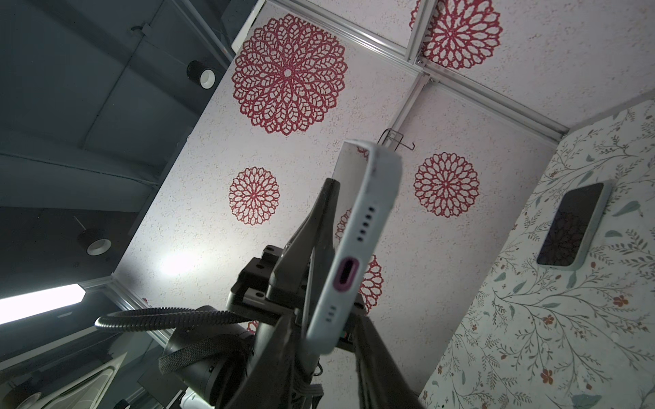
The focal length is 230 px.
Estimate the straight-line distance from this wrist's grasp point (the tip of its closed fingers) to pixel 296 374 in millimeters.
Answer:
99

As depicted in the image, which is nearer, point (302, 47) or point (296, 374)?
point (296, 374)

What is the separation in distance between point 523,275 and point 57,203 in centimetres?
289.7

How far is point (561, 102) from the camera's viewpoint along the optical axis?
1.733 feet

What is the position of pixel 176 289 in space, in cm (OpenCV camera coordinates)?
(-47.5, 27.0, 72.8)

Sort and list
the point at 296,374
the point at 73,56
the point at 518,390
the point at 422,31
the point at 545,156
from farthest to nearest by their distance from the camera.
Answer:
the point at 73,56 → the point at 545,156 → the point at 422,31 → the point at 518,390 → the point at 296,374

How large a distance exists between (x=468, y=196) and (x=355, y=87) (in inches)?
17.28

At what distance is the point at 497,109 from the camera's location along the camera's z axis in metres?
0.620

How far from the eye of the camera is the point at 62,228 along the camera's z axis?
193.2cm

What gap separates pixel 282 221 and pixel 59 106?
264.4 cm

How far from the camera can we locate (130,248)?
30.28 inches

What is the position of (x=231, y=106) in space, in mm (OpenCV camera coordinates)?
(-315, -288, 760)

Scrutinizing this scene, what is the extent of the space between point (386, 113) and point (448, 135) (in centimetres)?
18.6

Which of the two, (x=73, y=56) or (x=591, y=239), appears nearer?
(x=591, y=239)

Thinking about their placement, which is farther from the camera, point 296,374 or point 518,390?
point 518,390

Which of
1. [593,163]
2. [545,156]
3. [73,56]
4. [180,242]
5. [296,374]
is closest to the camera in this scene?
[296,374]

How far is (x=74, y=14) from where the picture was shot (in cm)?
180.0

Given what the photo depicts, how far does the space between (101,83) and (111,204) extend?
106.7cm

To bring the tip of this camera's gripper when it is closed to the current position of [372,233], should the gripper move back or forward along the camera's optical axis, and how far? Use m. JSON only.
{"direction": "back", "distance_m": 0.025}

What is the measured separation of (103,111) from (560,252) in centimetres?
331.1

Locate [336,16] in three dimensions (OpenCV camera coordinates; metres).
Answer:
(0.032, -0.523, 0.697)

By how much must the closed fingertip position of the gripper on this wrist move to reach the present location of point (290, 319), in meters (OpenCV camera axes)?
(-0.013, -0.006, -0.004)

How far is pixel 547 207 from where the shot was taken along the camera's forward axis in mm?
474

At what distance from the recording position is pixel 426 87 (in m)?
0.669

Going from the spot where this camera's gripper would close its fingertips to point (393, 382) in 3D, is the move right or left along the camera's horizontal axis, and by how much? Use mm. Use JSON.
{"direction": "right", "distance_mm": 19}

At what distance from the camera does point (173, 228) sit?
29.49 inches

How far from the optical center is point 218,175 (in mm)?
743
